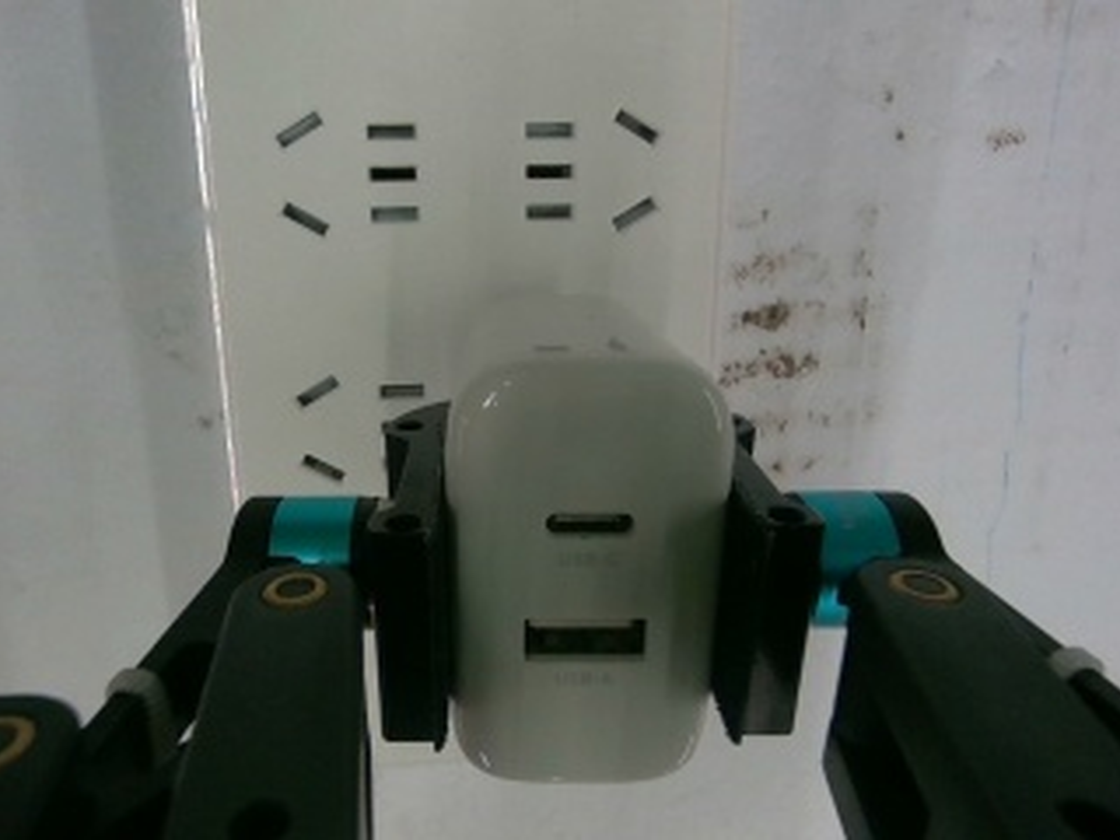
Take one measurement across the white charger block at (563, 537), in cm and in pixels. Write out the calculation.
Actual span ≈ 2.9 cm
Endpoints: (456, 537), (719, 537)
Span in pixels = 719 - 456 = 263 px
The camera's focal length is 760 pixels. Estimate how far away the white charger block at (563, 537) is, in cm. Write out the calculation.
Distance = focal length · actual span / span in pixels = 760 · 2.9 / 263 = 8.4 cm
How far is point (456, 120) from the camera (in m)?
0.120
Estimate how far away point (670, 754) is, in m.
0.092
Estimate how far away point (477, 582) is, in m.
0.086
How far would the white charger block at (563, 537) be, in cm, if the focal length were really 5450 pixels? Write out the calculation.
Distance = focal length · actual span / span in pixels = 5450 · 2.9 / 263 = 60.1 cm
